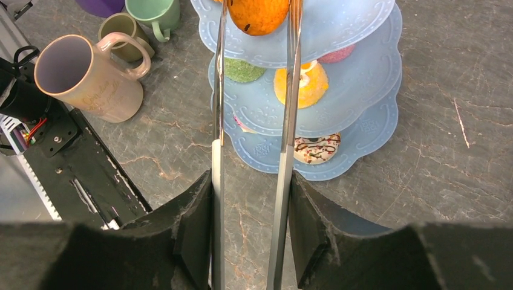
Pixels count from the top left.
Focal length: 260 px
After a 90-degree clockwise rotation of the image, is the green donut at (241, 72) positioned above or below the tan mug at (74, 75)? below
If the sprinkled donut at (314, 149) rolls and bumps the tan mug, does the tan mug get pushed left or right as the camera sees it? left
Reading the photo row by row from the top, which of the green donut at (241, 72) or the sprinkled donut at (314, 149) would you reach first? the green donut
